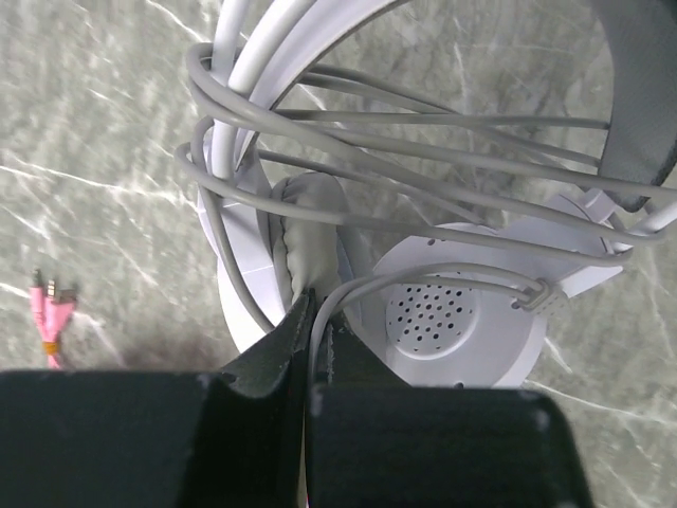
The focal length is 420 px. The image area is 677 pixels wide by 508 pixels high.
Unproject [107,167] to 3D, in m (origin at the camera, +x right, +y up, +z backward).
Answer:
(-0.172, 0.067, -0.308)

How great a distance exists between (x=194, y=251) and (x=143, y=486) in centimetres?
29.6

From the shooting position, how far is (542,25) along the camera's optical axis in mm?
242

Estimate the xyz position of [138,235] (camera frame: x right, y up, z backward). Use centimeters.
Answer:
(-15.2, 1.6, -31.4)

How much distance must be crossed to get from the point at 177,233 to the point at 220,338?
3.39 inches

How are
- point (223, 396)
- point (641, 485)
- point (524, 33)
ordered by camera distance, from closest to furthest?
point (223, 396)
point (524, 33)
point (641, 485)

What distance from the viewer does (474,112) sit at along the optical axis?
25.7cm

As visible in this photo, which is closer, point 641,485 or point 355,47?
point 355,47

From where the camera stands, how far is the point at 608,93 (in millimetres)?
242

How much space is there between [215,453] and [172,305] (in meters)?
0.305

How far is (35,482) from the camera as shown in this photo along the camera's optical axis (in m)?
0.028

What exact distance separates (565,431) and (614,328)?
288 millimetres

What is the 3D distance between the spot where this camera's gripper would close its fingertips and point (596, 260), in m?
0.107

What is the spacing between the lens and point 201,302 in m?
0.316

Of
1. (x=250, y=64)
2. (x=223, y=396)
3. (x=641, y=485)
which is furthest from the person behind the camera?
(x=641, y=485)

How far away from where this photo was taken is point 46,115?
309 millimetres

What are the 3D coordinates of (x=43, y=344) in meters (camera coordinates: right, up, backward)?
(-0.245, -0.073, -0.342)

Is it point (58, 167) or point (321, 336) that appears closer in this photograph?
point (321, 336)

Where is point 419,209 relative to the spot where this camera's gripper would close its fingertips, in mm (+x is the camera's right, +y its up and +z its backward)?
(60, 49, -125)

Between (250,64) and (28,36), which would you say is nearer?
(250,64)

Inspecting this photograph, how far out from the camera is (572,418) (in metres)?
0.283

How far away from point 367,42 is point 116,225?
0.741 feet

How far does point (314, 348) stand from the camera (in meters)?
0.096

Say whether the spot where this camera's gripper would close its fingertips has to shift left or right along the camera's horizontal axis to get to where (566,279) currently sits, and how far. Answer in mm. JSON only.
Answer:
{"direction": "right", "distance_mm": 100}

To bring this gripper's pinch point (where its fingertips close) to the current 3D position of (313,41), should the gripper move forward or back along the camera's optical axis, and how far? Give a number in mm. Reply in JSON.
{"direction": "back", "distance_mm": 49}

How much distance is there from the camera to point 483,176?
0.263m

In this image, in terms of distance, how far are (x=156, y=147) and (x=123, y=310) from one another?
0.132 meters
